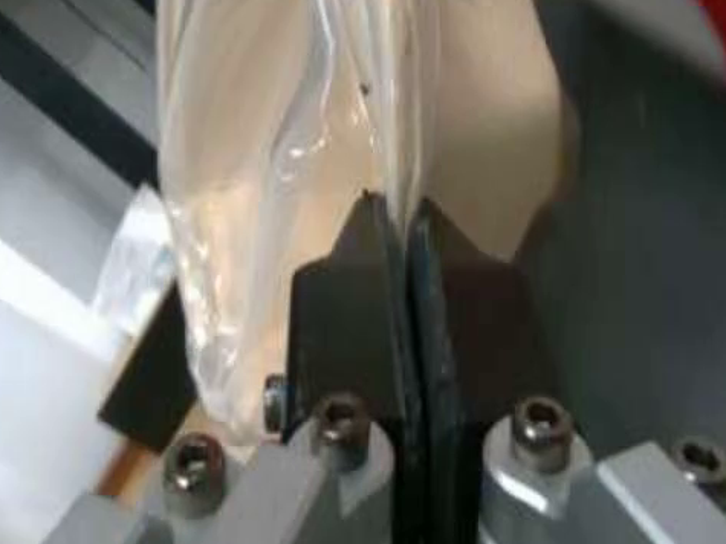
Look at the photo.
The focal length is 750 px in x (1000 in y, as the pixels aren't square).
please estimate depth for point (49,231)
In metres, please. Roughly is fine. ~0.87m.
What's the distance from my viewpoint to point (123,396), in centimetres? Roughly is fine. ~76cm.
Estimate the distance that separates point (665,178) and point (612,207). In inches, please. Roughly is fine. ~1in.
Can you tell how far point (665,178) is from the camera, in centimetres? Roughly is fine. ~33cm.
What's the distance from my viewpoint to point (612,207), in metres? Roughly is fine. ~0.35m.
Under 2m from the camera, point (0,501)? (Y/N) Y.
